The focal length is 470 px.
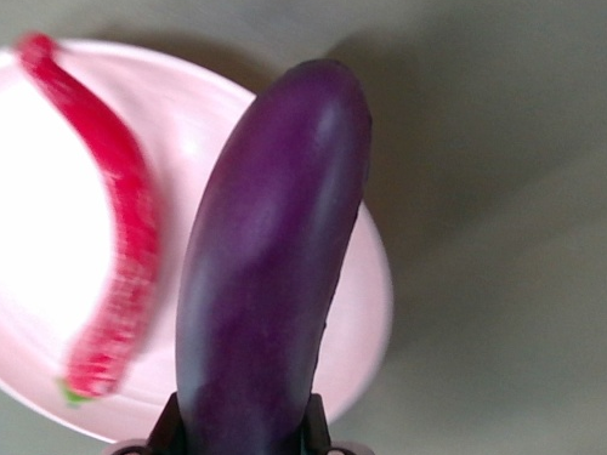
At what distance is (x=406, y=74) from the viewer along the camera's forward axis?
154mm

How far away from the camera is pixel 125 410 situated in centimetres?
23.1

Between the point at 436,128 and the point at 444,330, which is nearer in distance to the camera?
the point at 436,128

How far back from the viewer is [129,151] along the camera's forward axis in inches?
6.49

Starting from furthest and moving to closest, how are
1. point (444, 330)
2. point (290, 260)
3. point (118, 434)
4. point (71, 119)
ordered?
point (118, 434) > point (444, 330) > point (71, 119) > point (290, 260)

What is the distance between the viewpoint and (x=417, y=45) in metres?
0.149

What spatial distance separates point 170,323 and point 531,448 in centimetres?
18.8

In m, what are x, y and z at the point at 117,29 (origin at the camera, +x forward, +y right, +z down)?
(0.154, -0.062, -0.066)

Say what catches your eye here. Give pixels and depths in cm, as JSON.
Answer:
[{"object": "red chili pepper", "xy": [136, 227], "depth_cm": 17.9}, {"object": "long purple eggplant", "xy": [271, 261], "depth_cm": 10.0}]

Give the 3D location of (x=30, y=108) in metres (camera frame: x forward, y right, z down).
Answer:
(0.162, -0.097, -0.043)

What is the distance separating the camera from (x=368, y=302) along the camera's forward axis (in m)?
0.175

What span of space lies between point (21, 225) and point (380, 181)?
148 mm

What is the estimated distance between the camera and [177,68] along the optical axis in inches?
5.51

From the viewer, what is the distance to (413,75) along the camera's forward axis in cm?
15.4

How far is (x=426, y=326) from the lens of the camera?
20.5cm

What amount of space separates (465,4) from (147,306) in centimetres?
16.5

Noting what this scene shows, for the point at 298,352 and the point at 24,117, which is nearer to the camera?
the point at 298,352

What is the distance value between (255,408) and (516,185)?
4.66 inches
